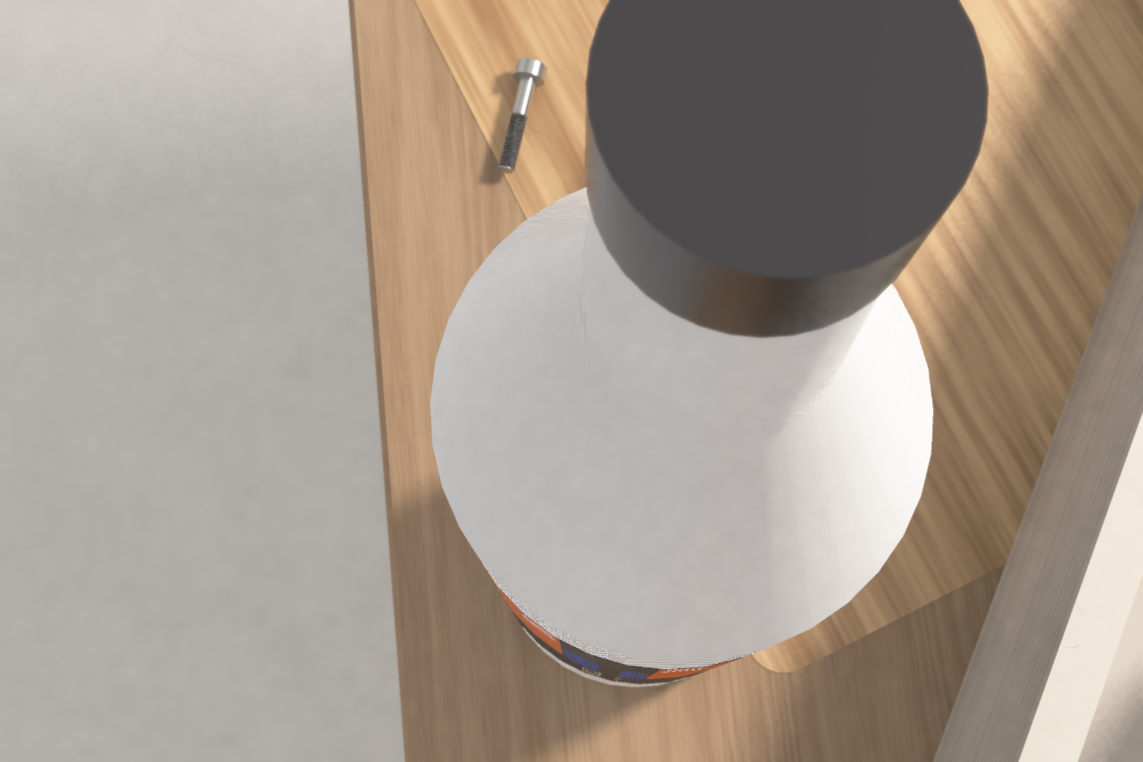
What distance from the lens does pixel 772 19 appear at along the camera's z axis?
0.362 feet

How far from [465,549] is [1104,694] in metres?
0.176

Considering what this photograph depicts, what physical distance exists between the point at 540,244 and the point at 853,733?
23.6 cm

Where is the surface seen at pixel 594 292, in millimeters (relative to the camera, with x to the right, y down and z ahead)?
(2, -9, 144)

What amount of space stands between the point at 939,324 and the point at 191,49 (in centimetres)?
109.8

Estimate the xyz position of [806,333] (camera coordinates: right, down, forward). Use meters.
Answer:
(0.020, -0.004, 0.126)

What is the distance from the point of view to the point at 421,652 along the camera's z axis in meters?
0.397

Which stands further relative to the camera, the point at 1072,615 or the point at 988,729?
the point at 988,729

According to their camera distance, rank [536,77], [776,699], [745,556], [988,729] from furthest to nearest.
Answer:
[536,77], [776,699], [988,729], [745,556]

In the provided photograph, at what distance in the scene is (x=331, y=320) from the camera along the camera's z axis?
130.8 centimetres

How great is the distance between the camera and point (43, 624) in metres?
1.249

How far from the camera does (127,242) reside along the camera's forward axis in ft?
4.350

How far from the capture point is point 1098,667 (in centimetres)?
32.1

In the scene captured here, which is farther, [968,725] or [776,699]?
[776,699]

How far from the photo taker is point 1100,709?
1.276 ft

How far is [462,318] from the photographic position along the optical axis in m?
0.217

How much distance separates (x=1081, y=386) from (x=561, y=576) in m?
0.244
